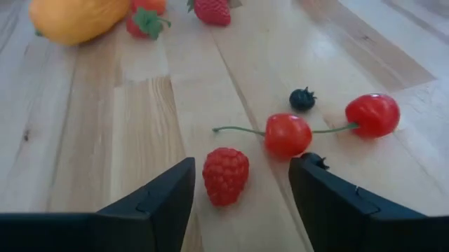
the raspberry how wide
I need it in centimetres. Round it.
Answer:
Approx. 2 cm.
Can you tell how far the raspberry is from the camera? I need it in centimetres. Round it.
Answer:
Approx. 10 cm.
